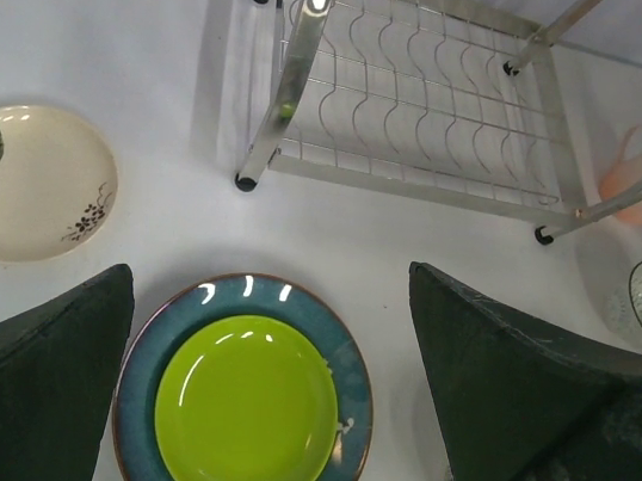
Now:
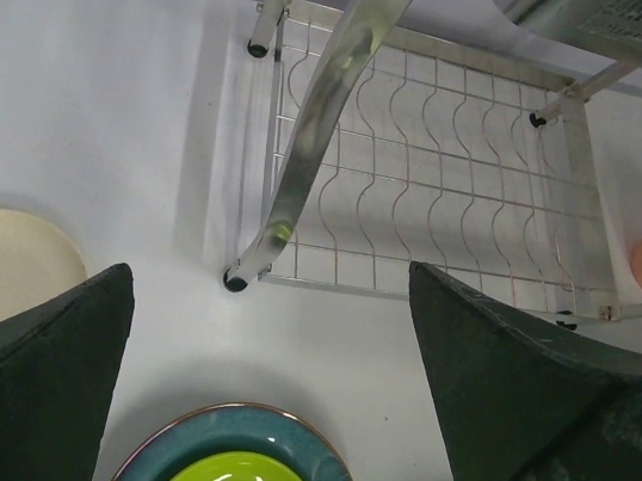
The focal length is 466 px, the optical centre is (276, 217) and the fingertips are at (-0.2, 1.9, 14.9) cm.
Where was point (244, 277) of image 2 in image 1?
[253, 177]
